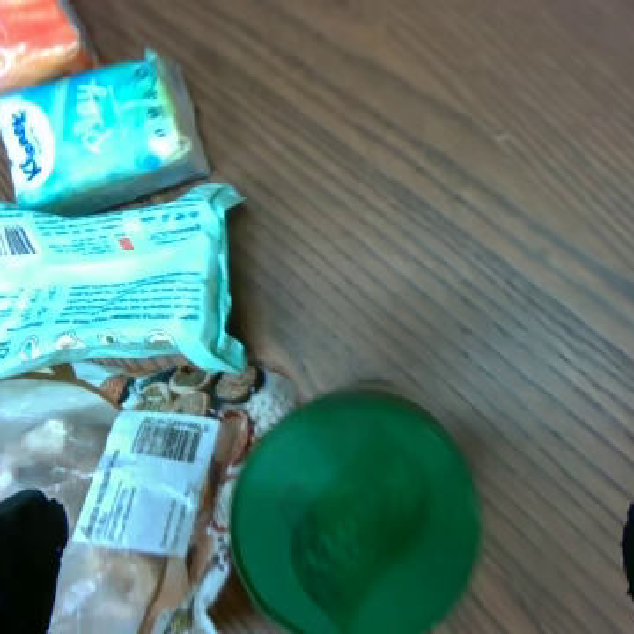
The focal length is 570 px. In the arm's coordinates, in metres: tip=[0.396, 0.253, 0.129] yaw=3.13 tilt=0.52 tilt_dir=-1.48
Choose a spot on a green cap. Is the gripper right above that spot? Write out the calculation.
Green cap: at (356, 511)
Spot straight below the gripper: (366, 468)
Error right in the image ~ -0.003 m
Error up in the image ~ -0.011 m
Image right, in the arm's axes = (cos(yaw), sin(yaw)) = (cos(3.13), sin(3.13)) = (-1.000, 0.012)
Image up, in the arm's axes = (-sin(yaw), cos(yaw)) = (-0.012, -1.000)
Move = error right * image right + error up * image up = -0.003 * (-1.000, 0.012) + (-0.011) * (-0.012, -1.000) = (0.003, 0.011) m
Target = tip + move = (0.396, 0.253) + (0.003, 0.011) = (0.399, 0.264) m
Distance to move = sqrt(0.003**2 + 0.011**2) = 0.011 m
Lined up (within 0.02 m)? 0.011 < 0.02, so yes
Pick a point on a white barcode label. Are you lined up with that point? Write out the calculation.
White barcode label: at (145, 486)
Spot straight below the gripper: (366, 468)
Error right in the image ~ -0.081 m
Error up in the image ~ -0.017 m
Image right, in the arm's axes = (cos(yaw), sin(yaw)) = (cos(3.13), sin(3.13)) = (-1.000, 0.012)
Image up, in the arm's axes = (-sin(yaw), cos(yaw)) = (-0.012, -1.000)
Move = error right * image right + error up * image up = -0.081 * (-1.000, 0.012) + (-0.017) * (-0.012, -1.000) = (0.081, 0.016) m
Target = tip + move = (0.396, 0.253) + (0.081, 0.016) = (0.477, 0.269) m
Distance to move = sqrt(0.081**2 + 0.016**2) = 0.083 m
Lined up (within 0.02 m)? 0.083 >= 0.02, so no
